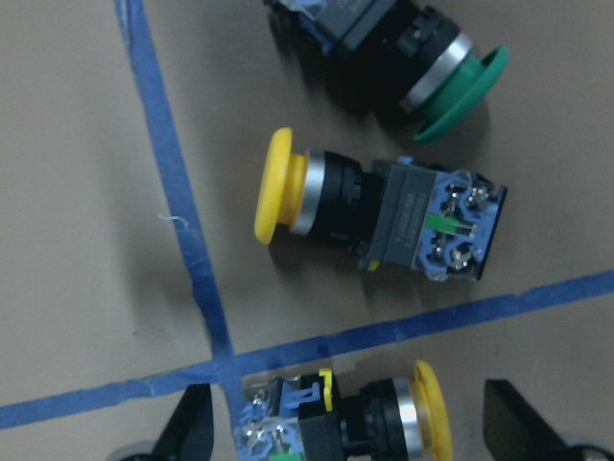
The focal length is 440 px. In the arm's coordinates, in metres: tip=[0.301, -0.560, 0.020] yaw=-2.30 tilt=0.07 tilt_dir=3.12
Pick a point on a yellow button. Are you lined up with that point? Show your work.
Yellow button: pixel (383, 423)
Spot straight below the gripper: (337, 363)
Offset right in the picture ≈ 0.013 m
Offset up in the picture ≈ -0.010 m
Picture right, in the arm's axes = (cos(yaw), sin(yaw)) = (cos(-2.30), sin(-2.30)) = (-0.666, -0.746)
Picture up, in the arm's axes = (-sin(yaw), cos(yaw)) = (0.746, -0.666)
Move = offset right × picture right + offset up × picture up = 0.013 × (-0.666, -0.746) + (-0.010) × (0.746, -0.666) = (-0.016, -0.003) m
Target = tip + move = (0.301, -0.560) + (-0.016, -0.003) = (0.285, -0.563) m
Length of the move = √((-0.016)² + (-0.003)²) = 0.016 m
Lined up (within 0.02 m)? 0.016 < 0.02, so yes
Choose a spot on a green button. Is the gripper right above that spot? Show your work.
Green button: pixel (421, 57)
Spot straight below the gripper: (337, 363)
Offset right in the picture ≈ 0.023 m
Offset up in the picture ≈ 0.111 m
Picture right, in the arm's axes = (cos(yaw), sin(yaw)) = (cos(-2.30), sin(-2.30)) = (-0.666, -0.746)
Picture up, in the arm's axes = (-sin(yaw), cos(yaw)) = (0.746, -0.666)
Move = offset right × picture right + offset up × picture up = 0.023 × (-0.666, -0.746) + 0.111 × (0.746, -0.666) = (0.067, -0.091) m
Target = tip + move = (0.301, -0.560) + (0.067, -0.091) = (0.368, -0.651) m
Length of the move = √(0.067² + (-0.091)²) = 0.113 m
Lined up (within 0.02 m)? 0.113 ≥ 0.02, so no
